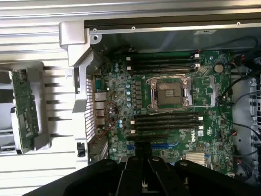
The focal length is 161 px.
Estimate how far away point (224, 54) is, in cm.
35.7
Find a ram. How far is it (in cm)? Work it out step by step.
Location: (24, 110)
Edge pixels: (21, 72), (31, 149)
Size in pixels = √((31 - 21)² + (149 - 72)²) = 78 px
Real size ≈ 15.8 cm
Depth = focal length · real size / size in pixels = 161 · 15.8 / 78 = 32.6 cm
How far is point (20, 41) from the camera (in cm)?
37.2
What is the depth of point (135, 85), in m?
0.36
